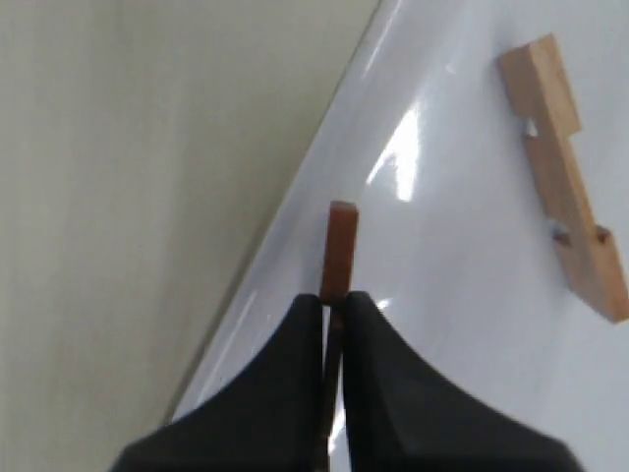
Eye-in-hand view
The depth of the spot at pixel [109, 22] is 5.3 inches.
The depth of the white tray at pixel [462, 294] is 6.1 inches.
The depth of the reddish-brown stick at pixel [340, 244] is 4.7 inches.
The depth of the spot at pixel [89, 208] is 5.7 inches.
The depth of the spot at pixel [547, 195] is 5.6 inches.
The depth of the spot at pixel [114, 200] is 5.6 inches.
The spot at pixel [416, 389] and the white tray at pixel [462, 294] are 3.5 inches apart.
Weighing the spot at pixel [538, 206] against the spot at pixel [416, 389] for camera distance, the nearer is the spot at pixel [416, 389].
